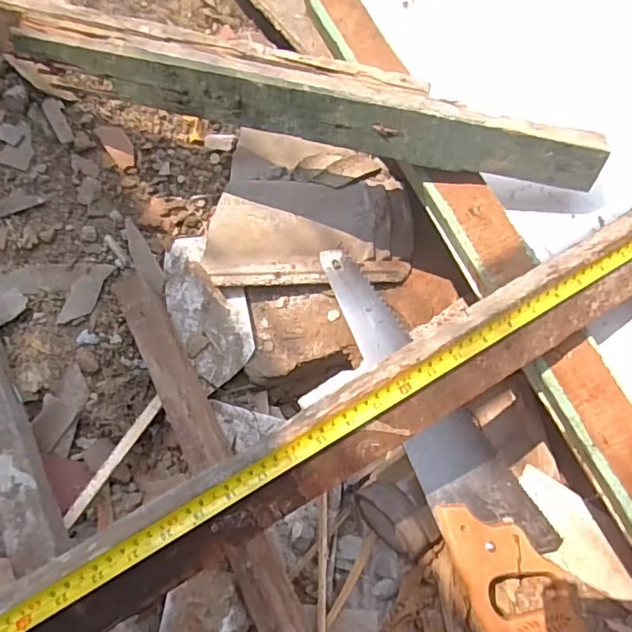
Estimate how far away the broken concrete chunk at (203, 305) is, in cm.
69.8
